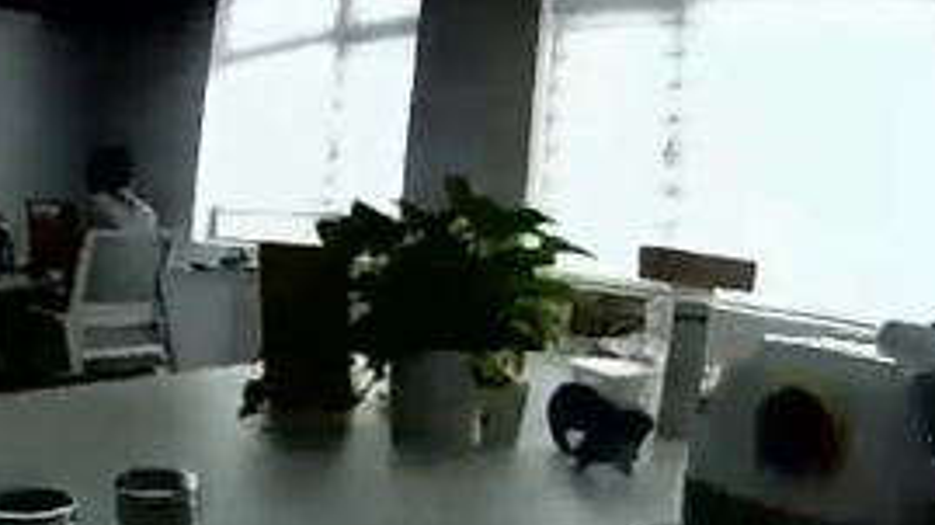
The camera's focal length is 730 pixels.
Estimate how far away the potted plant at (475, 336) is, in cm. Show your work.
Actual span: about 34.1 cm
Opposite edges: (438, 211), (507, 440)
Span in pixels = sqrt((507 - 438)^2 + (440 - 211)^2) = 239 px
Depth = focal length * actual span / span in pixels = 730 * 34.1 / 239 = 104.2 cm
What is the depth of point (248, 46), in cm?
396.8
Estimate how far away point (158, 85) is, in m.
4.53
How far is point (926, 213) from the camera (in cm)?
195.7
